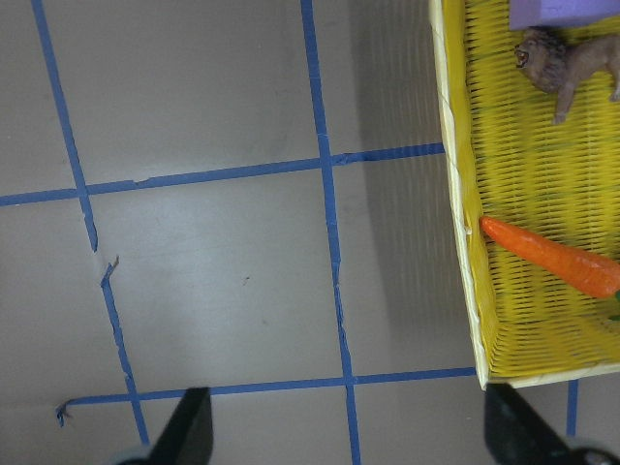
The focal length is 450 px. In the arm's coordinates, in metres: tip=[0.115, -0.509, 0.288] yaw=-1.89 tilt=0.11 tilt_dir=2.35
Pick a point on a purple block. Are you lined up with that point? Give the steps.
Purple block: pixel (560, 14)
Spot straight below the gripper: (341, 233)
Gap right in the image: about 0.159 m
Gap up in the image: about 0.176 m
Image right, in the arm's axes = (cos(yaw), sin(yaw)) = (cos(-1.89), sin(-1.89)) = (-0.314, -0.949)
Image up, in the arm's axes = (-sin(yaw), cos(yaw)) = (0.949, -0.314)
Move = gap right * image right + gap up * image up = 0.159 * (-0.314, -0.949) + 0.176 * (0.949, -0.314) = (0.117, -0.206) m
Goal = tip + move = (0.115, -0.509) + (0.117, -0.206) = (0.232, -0.715) m
Distance to move = sqrt(0.117^2 + (-0.206)^2) = 0.237 m
Lined up (within 0.02 m)? 0.237 >= 0.02, so no
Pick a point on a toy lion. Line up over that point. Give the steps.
Toy lion: pixel (556, 67)
Spot straight below the gripper: (341, 233)
Gap right in the image: about 0.172 m
Gap up in the image: about 0.143 m
Image right, in the arm's axes = (cos(yaw), sin(yaw)) = (cos(-1.89), sin(-1.89)) = (-0.314, -0.949)
Image up, in the arm's axes = (-sin(yaw), cos(yaw)) = (0.949, -0.314)
Move = gap right * image right + gap up * image up = 0.172 * (-0.314, -0.949) + 0.143 * (0.949, -0.314) = (0.082, -0.208) m
Goal = tip + move = (0.115, -0.509) + (0.082, -0.208) = (0.197, -0.717) m
Distance to move = sqrt(0.082^2 + (-0.208)^2) = 0.224 m
Lined up already (within 0.02 m)? 0.224 >= 0.02, so no
